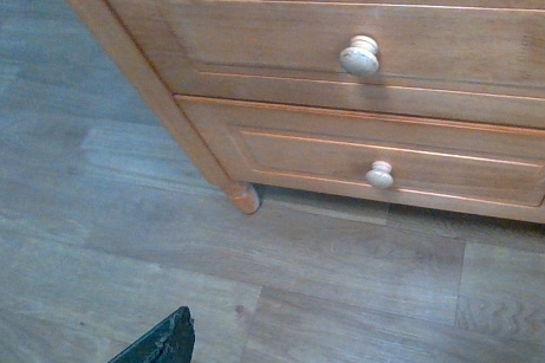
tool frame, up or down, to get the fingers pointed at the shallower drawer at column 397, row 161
Down
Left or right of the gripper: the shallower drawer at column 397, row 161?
Right
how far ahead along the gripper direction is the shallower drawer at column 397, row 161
Roughly 31.2cm
